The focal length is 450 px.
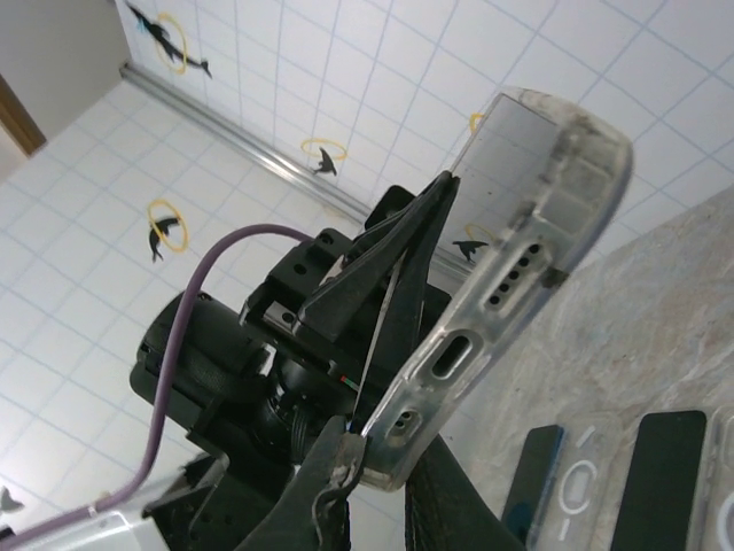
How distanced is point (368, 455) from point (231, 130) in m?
0.941

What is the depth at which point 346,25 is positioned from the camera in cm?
60.2

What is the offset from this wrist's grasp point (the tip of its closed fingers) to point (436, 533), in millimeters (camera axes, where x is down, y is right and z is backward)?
(-2, 6, 38)

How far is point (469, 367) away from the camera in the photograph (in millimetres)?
68

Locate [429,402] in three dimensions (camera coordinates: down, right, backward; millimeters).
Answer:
(20, 9, -72)

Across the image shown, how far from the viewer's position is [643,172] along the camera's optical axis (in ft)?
1.825

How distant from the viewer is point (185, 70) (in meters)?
0.852

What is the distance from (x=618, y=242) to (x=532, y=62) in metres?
0.304

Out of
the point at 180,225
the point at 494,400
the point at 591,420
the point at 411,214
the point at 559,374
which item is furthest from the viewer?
the point at 180,225

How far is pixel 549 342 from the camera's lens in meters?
0.687

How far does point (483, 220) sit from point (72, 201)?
0.878m

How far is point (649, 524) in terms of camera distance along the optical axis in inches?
13.25

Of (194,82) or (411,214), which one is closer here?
(411,214)

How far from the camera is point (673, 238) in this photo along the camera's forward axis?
1.775 ft

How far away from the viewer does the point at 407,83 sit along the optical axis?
0.628 metres

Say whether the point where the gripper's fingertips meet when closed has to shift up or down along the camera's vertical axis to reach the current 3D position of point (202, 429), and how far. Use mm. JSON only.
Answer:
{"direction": "down", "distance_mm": 55}

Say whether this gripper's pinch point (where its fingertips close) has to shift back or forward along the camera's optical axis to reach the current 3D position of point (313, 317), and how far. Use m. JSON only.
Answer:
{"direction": "forward", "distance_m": 0.091}

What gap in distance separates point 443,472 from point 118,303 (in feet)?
2.746

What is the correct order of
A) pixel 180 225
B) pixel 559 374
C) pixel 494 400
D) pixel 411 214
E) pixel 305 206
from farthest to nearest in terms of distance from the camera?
pixel 305 206 → pixel 180 225 → pixel 494 400 → pixel 559 374 → pixel 411 214

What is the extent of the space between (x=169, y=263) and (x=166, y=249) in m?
0.028

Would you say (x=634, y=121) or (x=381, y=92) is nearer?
(x=634, y=121)

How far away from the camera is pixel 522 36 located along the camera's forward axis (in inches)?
19.67

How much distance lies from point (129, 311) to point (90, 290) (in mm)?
75

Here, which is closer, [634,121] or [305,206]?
[634,121]

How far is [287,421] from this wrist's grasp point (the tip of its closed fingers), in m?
0.161

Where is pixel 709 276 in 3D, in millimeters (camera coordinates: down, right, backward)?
(0, 338, -444)

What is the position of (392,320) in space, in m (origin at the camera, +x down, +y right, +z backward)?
(0.018, 0.008, -0.178)
